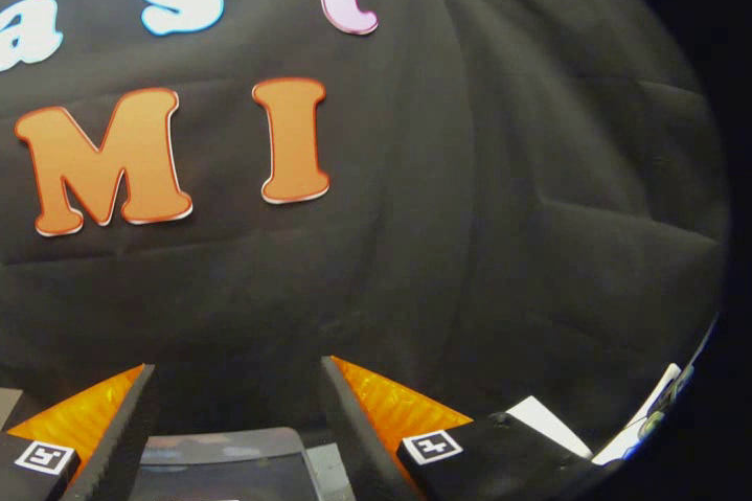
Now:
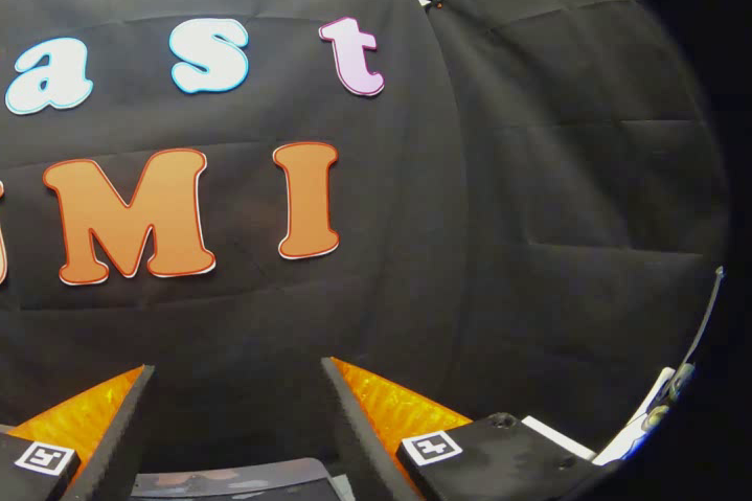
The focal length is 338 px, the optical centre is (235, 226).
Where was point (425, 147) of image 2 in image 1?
[425, 90]
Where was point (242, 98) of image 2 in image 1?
[217, 37]
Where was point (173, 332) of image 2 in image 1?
[151, 282]
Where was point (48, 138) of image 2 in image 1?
[20, 92]
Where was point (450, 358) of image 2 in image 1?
[454, 319]
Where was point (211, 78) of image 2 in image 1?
[183, 19]
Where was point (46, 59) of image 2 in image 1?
[18, 18]
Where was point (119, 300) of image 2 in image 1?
[97, 250]
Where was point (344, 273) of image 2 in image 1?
[337, 220]
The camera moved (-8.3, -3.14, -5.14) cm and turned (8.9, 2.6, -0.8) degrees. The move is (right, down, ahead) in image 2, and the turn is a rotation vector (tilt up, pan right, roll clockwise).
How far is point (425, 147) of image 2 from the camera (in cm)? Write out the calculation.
In image 1: (425, 90)
Lens distortion: too large to triangulate
Depth by eye: about 92.5 cm
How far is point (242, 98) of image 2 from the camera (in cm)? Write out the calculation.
In image 1: (217, 37)
Lens distortion: too large to triangulate
Depth by eye: about 79.4 cm
